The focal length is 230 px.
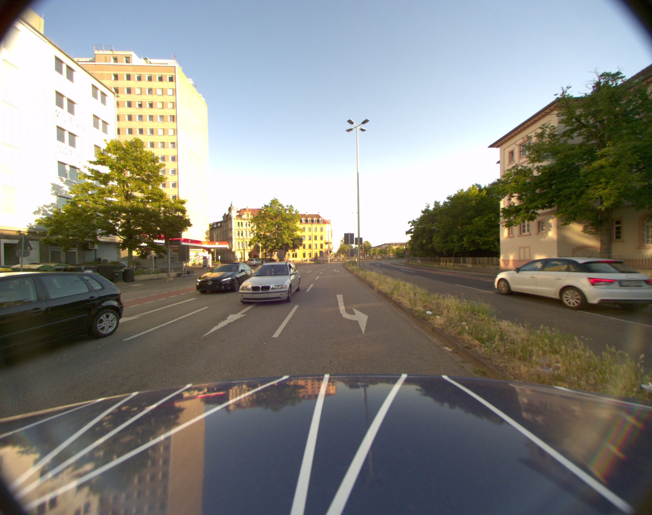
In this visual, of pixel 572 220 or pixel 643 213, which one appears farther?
pixel 643 213

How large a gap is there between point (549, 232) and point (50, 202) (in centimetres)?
3874

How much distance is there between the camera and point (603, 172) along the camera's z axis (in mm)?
12338

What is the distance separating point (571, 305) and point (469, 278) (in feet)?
36.2

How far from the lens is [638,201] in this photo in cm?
1310

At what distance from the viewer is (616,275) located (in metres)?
5.36

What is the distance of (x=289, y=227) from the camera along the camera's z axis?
190ft

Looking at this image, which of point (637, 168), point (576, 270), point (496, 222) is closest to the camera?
point (576, 270)

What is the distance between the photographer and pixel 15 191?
15665 mm

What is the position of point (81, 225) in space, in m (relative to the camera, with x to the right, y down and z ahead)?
(-15.57, -2.20, 14.49)

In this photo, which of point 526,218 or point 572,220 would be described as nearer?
point 572,220

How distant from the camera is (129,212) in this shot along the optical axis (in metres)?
15.6

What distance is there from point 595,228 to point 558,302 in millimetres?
15201

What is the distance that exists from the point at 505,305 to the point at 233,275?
11.3 meters

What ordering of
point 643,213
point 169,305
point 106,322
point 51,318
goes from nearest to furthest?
point 51,318, point 106,322, point 169,305, point 643,213

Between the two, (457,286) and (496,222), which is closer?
(457,286)

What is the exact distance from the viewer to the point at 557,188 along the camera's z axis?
50.0ft

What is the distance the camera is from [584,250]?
1732 cm

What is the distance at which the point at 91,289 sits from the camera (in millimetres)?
4743

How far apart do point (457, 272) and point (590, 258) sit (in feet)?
29.8

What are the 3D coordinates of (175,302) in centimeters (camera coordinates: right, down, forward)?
(-631, 177, 954)

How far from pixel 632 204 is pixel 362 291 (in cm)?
1889

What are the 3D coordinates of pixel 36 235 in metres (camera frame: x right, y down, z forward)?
(-21.18, -1.81, 16.67)
